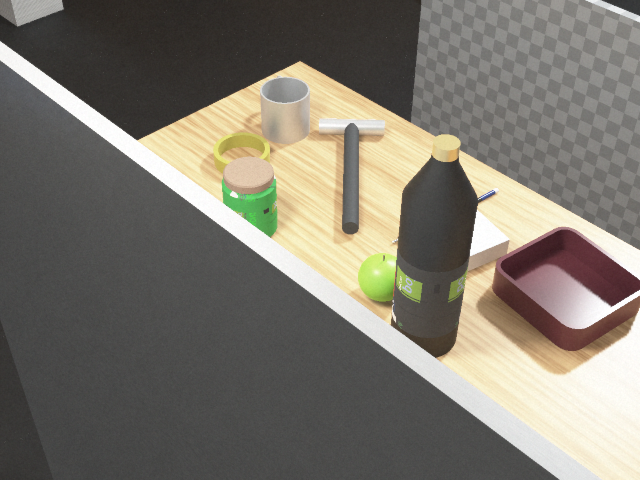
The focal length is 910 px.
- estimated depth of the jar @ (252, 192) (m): 1.27
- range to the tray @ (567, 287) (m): 1.27
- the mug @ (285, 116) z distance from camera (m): 1.48
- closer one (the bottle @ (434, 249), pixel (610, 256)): bottle @ (434, 249)
